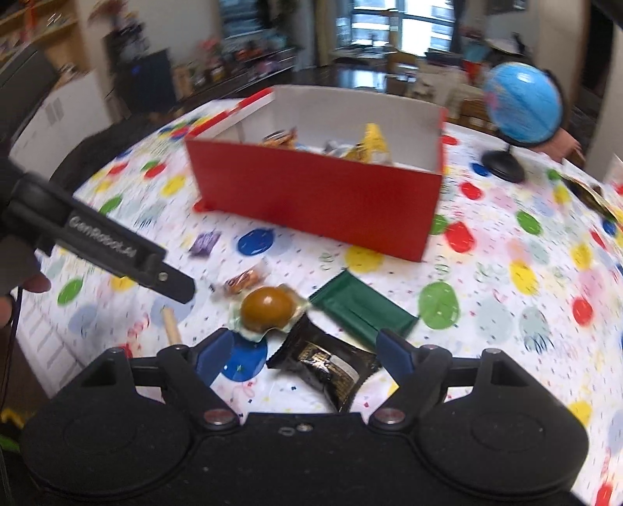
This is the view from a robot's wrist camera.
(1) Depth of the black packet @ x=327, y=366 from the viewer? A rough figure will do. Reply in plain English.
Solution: The black packet @ x=327, y=366 sits 196 millimetres from the camera.
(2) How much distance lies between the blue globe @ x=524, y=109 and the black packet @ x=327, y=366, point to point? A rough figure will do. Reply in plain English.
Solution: In the real scene, the blue globe @ x=524, y=109 and the black packet @ x=327, y=366 are separated by 440 millimetres, point to point.
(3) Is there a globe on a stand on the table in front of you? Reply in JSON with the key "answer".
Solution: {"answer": "yes"}
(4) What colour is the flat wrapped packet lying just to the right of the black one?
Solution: Dark green
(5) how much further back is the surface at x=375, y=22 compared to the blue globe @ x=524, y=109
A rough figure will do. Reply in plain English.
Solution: The range offset of the surface at x=375, y=22 beyond the blue globe @ x=524, y=109 is 3051 millimetres.
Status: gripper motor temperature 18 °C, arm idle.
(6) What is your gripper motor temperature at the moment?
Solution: 18 °C
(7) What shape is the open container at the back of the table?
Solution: Rectangular
